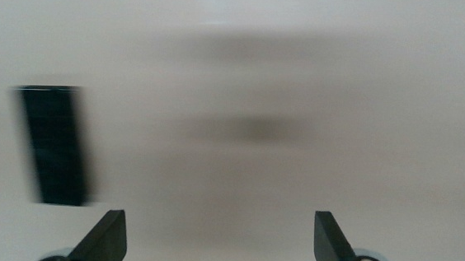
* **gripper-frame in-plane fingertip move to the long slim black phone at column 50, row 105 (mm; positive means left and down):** +220, -33
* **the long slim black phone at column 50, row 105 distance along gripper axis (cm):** 22.2
